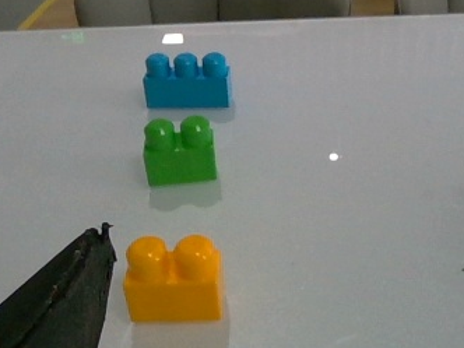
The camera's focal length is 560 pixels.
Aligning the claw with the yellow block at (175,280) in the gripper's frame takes 72 millimetres to the left and 216 millimetres down.
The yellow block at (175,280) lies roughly 292 millimetres from the fingertips.
